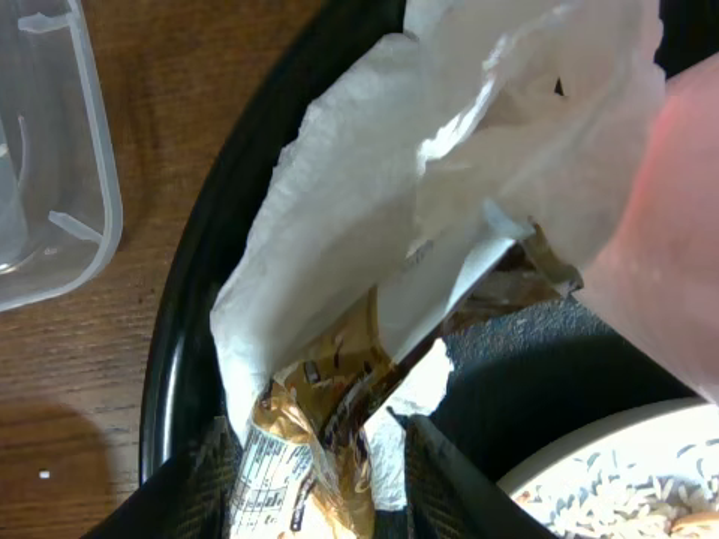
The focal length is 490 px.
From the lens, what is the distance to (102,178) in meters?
0.128

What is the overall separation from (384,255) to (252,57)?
8.3cm

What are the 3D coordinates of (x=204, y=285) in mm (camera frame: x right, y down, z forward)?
(-38, 4, 118)

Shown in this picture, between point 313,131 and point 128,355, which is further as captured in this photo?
point 128,355

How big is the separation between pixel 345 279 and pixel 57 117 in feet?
0.337

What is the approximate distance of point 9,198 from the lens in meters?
0.129

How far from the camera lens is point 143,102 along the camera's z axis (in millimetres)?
133

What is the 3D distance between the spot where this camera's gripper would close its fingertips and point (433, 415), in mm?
60

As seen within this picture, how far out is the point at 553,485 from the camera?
144 mm

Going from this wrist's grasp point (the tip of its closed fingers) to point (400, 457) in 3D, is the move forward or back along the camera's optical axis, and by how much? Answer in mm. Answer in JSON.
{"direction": "forward", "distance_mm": 38}

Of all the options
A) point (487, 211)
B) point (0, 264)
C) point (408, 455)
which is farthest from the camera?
point (0, 264)

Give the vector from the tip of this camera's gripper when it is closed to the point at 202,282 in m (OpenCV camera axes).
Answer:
(-0.030, -0.031, 0.023)

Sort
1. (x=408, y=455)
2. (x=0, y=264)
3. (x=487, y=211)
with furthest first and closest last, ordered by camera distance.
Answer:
(x=0, y=264) > (x=408, y=455) > (x=487, y=211)

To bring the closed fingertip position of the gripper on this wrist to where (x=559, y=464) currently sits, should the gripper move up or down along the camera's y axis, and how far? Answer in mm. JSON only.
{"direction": "down", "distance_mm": 20}

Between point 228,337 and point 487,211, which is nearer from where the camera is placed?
point 487,211

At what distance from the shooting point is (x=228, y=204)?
116 millimetres

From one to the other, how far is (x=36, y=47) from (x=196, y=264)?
7.7 centimetres

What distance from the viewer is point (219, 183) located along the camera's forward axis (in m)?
0.116

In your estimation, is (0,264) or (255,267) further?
(0,264)

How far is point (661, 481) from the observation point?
14.6cm

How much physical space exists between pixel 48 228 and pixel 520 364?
14.1cm

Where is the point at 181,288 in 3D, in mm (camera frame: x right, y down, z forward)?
(-44, 5, 118)

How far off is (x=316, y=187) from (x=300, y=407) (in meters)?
0.041

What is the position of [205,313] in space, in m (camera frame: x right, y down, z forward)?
(-0.039, 0.011, 0.119)

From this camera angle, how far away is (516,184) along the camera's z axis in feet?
0.228

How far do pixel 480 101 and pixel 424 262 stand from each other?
0.026 metres

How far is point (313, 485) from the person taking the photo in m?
0.118
